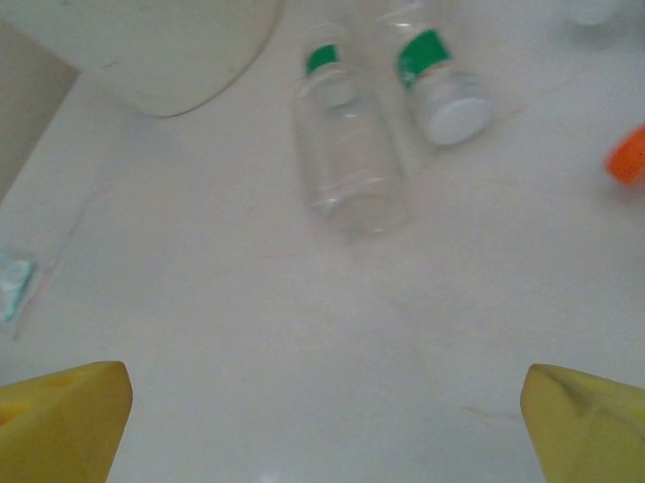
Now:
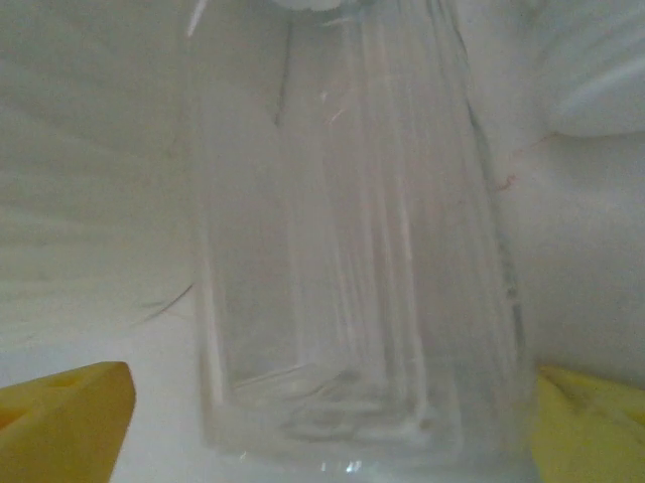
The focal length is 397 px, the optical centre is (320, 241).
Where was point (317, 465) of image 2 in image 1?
[360, 297]
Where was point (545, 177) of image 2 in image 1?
[441, 160]
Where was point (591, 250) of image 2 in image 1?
[460, 179]
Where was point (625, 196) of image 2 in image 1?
[467, 161]
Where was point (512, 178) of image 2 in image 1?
[430, 162]
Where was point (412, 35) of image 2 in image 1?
[386, 120]
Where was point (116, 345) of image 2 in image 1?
[227, 286]
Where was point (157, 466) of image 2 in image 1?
[259, 341]
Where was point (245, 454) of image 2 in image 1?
[319, 309]
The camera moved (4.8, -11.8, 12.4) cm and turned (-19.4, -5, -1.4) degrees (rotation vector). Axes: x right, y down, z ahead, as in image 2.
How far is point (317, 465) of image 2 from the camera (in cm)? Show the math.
Same point in image 1: (360, 297)
Lens distortion: small
With the camera's turn undone = (360, 297) rotated by (19.4, 5, 1.4) degrees = (397, 162)
Disparity in y = 162 - 465 = -303 px
Pixels from centre = 162 - 241 = -79 px
Depth = (focal length × move down - pixels from centre × move ahead) / disparity = (397 × (-11.8) - (-79) × 12.4) / (-303) = (-4684.6 - (-979.6)) / (-303) = -3705 / (-303) = 12.2 cm
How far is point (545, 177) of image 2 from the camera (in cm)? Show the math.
Same point in image 1: (441, 160)
Lens distortion: small
With the camera's turn undone = (441, 160) rotated by (19.4, 5, 1.4) degrees = (505, 1)
Disparity in y = 1 - 177 = -176 px
Pixels from centre = 1 - 241 = -240 px
Depth = (focal length × move down - pixels from centre × move ahead) / disparity = (397 × (-11.8) - (-240) × 12.4) / (-176) = (-4684.6 - (-2976)) / (-176) = -1708.6 / (-176) = 9.7 cm
